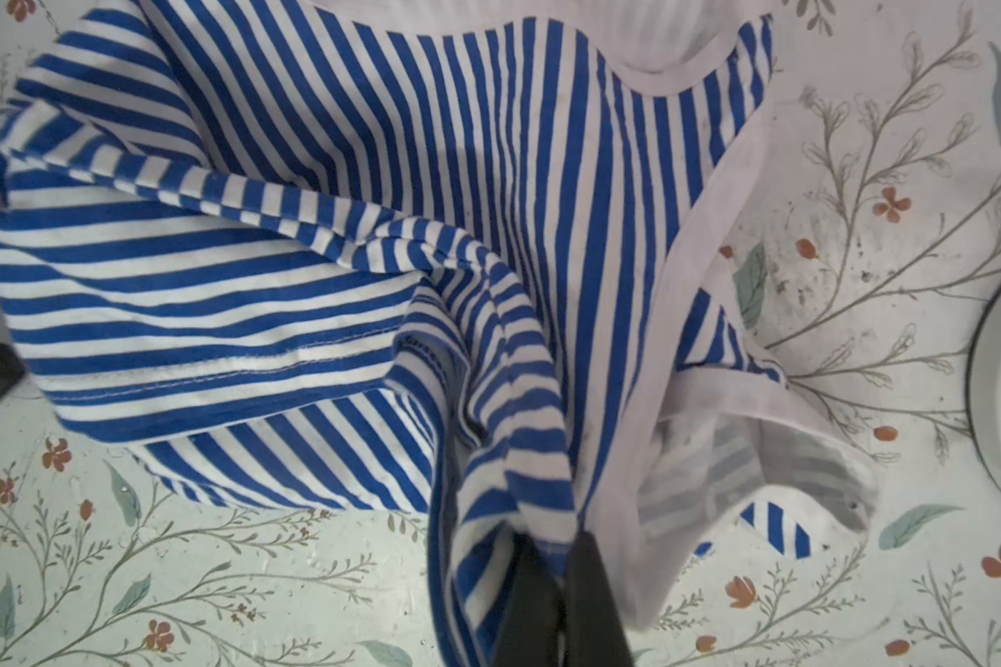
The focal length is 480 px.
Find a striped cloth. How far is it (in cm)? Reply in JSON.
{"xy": [350, 216], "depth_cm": 14.8}
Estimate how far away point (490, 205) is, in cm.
18.3
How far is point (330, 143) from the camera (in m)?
0.191
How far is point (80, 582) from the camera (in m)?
0.234
